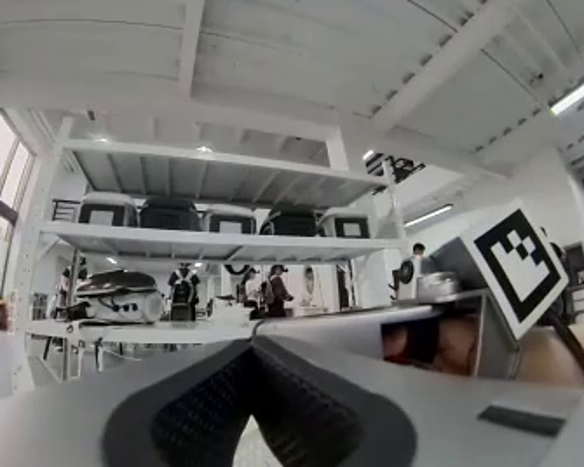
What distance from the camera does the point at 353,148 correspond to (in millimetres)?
2185

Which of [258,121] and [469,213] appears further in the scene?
[469,213]

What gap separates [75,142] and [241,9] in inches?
48.21

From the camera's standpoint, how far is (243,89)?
1.895m

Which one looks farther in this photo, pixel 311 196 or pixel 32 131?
pixel 32 131

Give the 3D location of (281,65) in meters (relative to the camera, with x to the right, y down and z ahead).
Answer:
(-0.034, -1.229, 1.717)

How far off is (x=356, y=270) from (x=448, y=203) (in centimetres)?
375.9

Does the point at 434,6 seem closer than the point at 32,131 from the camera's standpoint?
Yes

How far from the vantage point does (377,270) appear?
186.1cm

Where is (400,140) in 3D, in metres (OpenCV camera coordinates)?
(1.122, -0.923, 2.572)

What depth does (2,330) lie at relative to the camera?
95.13 inches

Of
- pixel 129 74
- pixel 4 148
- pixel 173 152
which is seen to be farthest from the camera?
pixel 4 148

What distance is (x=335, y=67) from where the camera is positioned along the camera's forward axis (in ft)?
5.848

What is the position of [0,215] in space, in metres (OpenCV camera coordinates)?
(-4.854, -0.216, 2.766)

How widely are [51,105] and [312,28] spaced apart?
1968 millimetres

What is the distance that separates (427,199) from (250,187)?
395.8cm

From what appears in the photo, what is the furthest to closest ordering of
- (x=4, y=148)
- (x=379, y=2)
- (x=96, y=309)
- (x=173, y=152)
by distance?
(x=4, y=148), (x=379, y=2), (x=173, y=152), (x=96, y=309)

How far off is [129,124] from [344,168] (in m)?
3.937

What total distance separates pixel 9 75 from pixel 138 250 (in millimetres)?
1873

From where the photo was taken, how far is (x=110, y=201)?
1.016m

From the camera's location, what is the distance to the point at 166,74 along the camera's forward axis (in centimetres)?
158.6

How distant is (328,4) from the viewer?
1.272m

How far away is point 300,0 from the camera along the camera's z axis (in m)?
1.235
